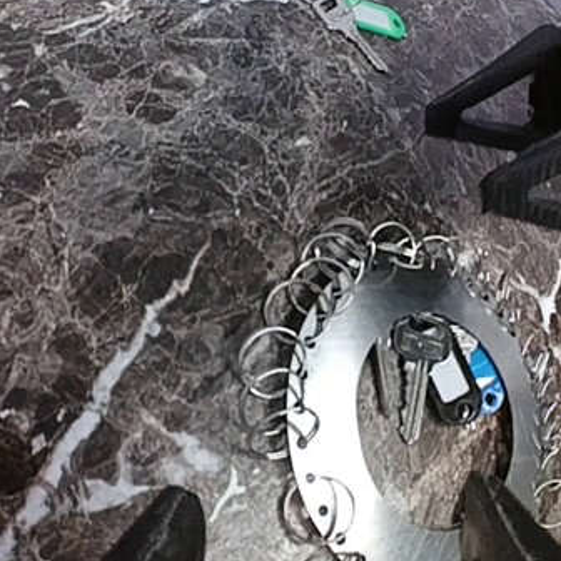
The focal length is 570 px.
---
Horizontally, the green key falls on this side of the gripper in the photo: right
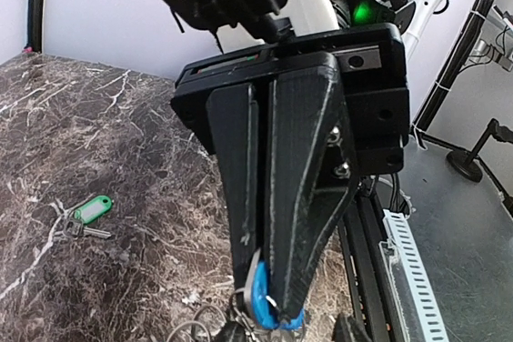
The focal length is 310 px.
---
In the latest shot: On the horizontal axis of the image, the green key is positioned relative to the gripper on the left.
